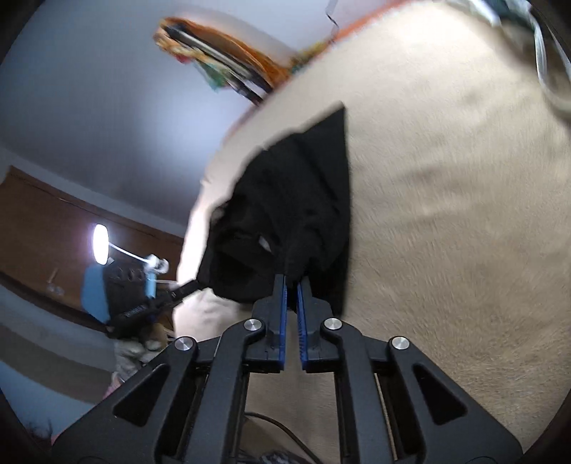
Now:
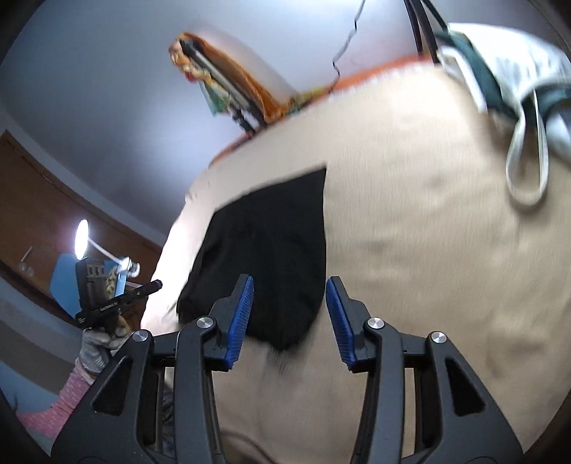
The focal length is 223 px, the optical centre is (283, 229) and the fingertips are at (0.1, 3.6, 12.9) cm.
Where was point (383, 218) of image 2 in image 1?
[423, 144]
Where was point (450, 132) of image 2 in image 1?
[468, 50]
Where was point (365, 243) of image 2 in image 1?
[409, 175]
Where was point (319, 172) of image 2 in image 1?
[337, 113]
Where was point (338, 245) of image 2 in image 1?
[375, 183]
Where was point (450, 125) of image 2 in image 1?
[466, 44]
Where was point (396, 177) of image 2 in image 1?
[425, 100]
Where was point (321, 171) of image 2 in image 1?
[339, 112]
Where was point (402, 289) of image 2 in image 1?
[466, 219]
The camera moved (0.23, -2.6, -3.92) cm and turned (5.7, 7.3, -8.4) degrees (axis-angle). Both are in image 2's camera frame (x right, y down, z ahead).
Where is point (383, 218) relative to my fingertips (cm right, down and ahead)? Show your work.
In image 1: (423, 144)
Lens distortion: too large to triangulate
Estimated depth ≈ 19.1 cm
Right of the camera ≈ 9.3 cm
Down from the camera ≈ -1.0 cm
From the fingertips = (right, down, depth) − fingertips = (9.3, -1.0, 19.1) − (0.1, 3.6, 12.9) = (9.2, -4.6, 6.2) cm
Between the fingers? no
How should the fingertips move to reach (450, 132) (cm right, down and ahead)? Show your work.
In image 1: (468, 50)
Lens distortion: too large to triangulate
Estimated depth ≈ 17.6 cm
Right of the camera ≈ 18.6 cm
Down from the camera ≈ -10.8 cm
From the fingertips = (right, down, depth) − fingertips = (18.6, -10.8, 17.6) − (0.1, 3.6, 12.9) = (18.5, -14.4, 4.7) cm
Between the fingers? no
